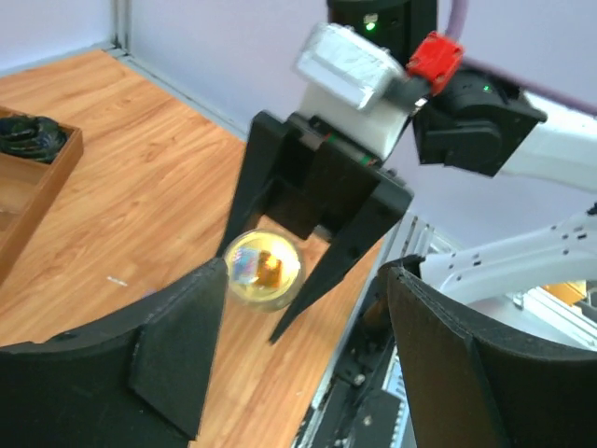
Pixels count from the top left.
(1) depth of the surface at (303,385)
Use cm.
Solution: 47 centimetres
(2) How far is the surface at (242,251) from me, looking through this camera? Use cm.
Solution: 19 centimetres
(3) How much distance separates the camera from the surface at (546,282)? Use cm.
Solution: 39 centimetres
